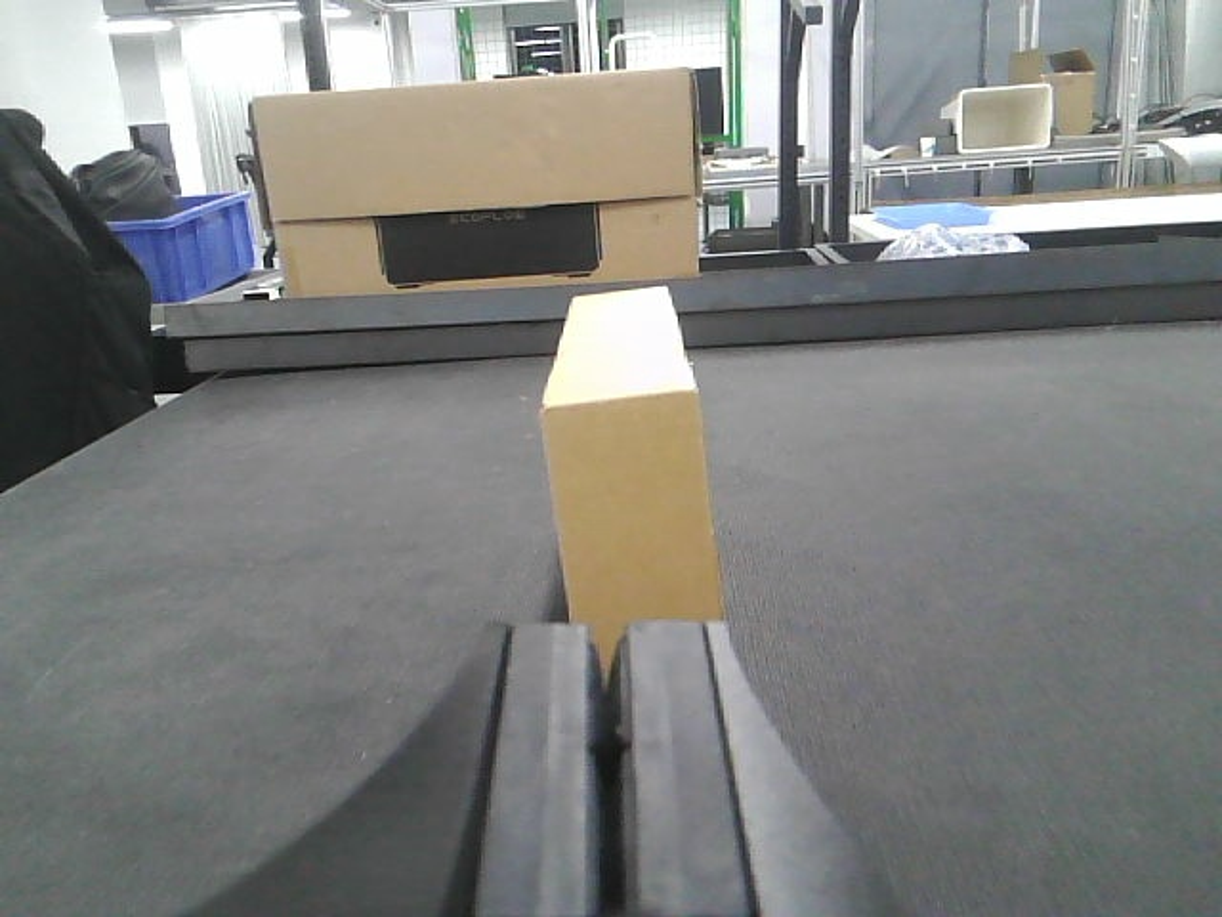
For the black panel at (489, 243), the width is 7.0 cm.
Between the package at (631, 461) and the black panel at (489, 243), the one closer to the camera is the package.
